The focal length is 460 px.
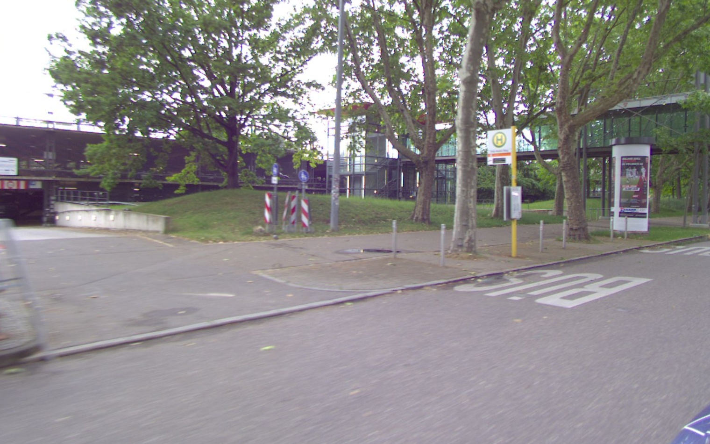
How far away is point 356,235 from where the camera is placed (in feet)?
53.0

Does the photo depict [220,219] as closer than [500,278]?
No

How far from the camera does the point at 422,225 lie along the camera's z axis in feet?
67.7

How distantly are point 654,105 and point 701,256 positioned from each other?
25866 millimetres

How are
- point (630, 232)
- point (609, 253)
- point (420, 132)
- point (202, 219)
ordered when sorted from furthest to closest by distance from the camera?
1. point (420, 132)
2. point (630, 232)
3. point (202, 219)
4. point (609, 253)

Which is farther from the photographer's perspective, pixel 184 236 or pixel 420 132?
pixel 420 132

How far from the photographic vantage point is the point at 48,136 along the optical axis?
92.0 feet

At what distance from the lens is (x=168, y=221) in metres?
15.1

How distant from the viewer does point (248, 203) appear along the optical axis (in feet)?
64.4

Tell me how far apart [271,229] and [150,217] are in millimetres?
4340

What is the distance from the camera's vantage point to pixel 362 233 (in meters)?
17.1

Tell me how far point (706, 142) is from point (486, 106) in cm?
1199

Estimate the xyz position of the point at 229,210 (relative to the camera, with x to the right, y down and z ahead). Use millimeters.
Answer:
(-5027, -443, 18282)

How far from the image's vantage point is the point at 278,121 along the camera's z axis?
756 inches

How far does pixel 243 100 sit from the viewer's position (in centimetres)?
2001

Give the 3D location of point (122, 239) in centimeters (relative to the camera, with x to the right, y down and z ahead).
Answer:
(-661, 48, 1282)

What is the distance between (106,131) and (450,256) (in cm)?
1649

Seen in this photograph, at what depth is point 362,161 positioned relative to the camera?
46.3 meters

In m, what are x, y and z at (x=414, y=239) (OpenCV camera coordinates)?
(1.97, 0.56, 15.76)

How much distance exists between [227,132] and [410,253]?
15139mm

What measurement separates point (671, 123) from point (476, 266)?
89.2 feet

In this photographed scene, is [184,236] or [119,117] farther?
[119,117]

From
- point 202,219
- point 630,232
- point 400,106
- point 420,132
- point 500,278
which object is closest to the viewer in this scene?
point 500,278
